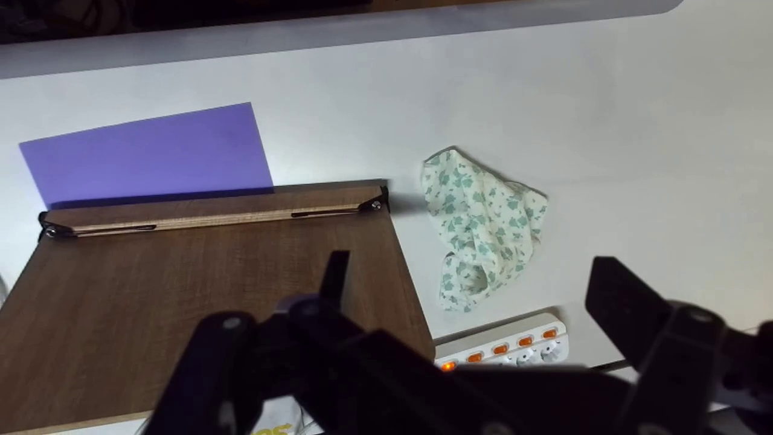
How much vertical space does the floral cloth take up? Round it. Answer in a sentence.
As it sits, the floral cloth is 7 centimetres tall.
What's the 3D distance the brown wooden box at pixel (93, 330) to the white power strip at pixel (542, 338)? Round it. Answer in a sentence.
The actual distance between the brown wooden box at pixel (93, 330) and the white power strip at pixel (542, 338) is close to 60 centimetres.
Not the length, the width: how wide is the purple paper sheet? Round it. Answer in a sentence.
The real-world width of the purple paper sheet is close to 9 centimetres.
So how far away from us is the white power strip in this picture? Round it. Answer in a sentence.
In this image, the depth of the white power strip is roughly 70 centimetres.
